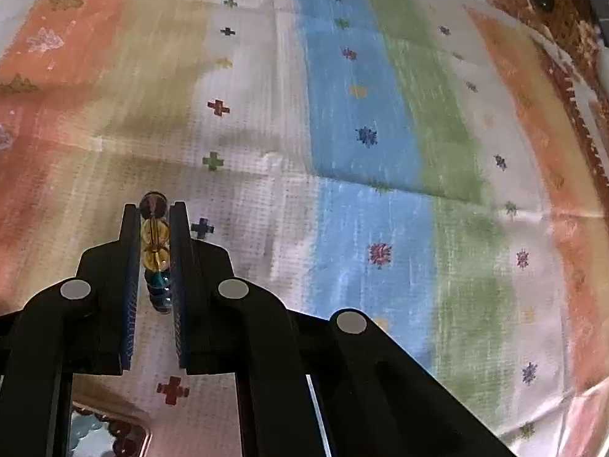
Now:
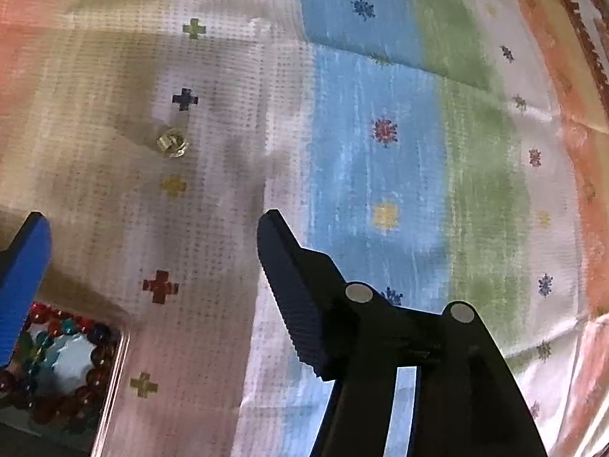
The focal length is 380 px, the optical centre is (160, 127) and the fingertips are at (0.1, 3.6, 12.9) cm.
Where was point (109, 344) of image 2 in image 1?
[129, 437]
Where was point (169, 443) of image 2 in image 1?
out of view
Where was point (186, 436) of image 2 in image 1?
out of view
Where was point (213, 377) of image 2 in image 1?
out of view
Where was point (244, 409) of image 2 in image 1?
out of view
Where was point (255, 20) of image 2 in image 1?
[268, 154]
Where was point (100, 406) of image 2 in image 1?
out of view
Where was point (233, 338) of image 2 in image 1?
[234, 436]
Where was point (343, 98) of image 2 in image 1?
[344, 226]
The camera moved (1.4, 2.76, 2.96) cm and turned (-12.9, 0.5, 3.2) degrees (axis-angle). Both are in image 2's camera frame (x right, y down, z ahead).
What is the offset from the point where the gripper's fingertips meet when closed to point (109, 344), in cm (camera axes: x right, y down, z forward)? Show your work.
In image 1: (129, 437)
Lens distortion: too large to triangulate
Depth by eye ≈ 17.3 cm
Right of the camera ≈ -2.6 cm
Down from the camera ≈ 11.3 cm
From the fingertips = (right, down, depth) - fingertips = (-2.6, 11.3, 17.3) - (0.1, 3.6, 12.9) = (-2.7, 7.7, 4.4) cm
If I closed now, would that point be between the fingertips? no
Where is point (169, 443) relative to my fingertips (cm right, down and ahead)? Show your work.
In image 1: out of view, so can't triangulate
Depth by eye ≈ 15.1 cm
Right of the camera ≈ 0.5 cm
Down from the camera ≈ 16.9 cm
From the fingertips = (right, down, depth) - fingertips = (0.5, 16.9, 15.1) - (0.1, 3.6, 12.9) = (0.4, 13.3, 2.2) cm
If I closed now, would that point be between the fingertips? no
